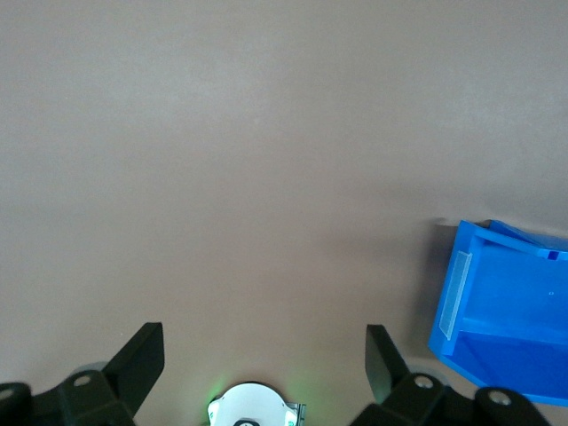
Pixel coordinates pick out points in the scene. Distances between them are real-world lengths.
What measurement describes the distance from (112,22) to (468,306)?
785 millimetres

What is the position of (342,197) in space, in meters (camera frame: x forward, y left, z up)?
(0.597, -0.096, 0.033)

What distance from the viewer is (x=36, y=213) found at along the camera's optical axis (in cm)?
65.1

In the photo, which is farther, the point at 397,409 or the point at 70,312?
the point at 70,312

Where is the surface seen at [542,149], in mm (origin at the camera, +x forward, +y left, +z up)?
(549, -412, 108)

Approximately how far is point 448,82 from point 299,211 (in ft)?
1.037

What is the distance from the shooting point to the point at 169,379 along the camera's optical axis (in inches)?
28.37

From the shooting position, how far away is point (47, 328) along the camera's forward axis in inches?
28.08

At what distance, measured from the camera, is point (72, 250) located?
26.12 inches

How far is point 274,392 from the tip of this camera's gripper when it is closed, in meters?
0.615

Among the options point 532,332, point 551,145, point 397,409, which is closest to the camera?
point 397,409

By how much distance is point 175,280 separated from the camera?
0.661 m

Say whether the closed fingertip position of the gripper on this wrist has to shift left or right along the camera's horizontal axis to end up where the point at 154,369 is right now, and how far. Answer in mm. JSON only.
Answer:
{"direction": "left", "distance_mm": 45}

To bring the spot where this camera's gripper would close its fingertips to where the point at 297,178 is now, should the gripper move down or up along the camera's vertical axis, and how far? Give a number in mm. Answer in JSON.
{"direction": "up", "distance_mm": 128}

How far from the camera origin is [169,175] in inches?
24.05

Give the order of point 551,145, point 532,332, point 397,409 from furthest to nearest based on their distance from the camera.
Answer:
point 532,332 → point 551,145 → point 397,409

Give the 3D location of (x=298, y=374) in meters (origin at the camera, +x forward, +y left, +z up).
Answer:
(0.691, -0.024, -0.317)

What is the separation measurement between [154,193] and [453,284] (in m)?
0.545

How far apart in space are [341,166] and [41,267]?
0.618 metres

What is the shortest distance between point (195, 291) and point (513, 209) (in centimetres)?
58.5

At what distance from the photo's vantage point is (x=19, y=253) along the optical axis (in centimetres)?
67.5

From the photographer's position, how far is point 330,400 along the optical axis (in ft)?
2.302

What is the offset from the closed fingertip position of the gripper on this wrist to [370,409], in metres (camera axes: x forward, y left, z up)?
(-0.078, -0.032, 0.013)

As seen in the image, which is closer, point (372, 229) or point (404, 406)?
point (404, 406)

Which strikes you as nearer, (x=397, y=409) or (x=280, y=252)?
(x=397, y=409)

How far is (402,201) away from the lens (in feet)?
1.933

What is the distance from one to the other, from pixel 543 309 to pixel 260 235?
0.526m
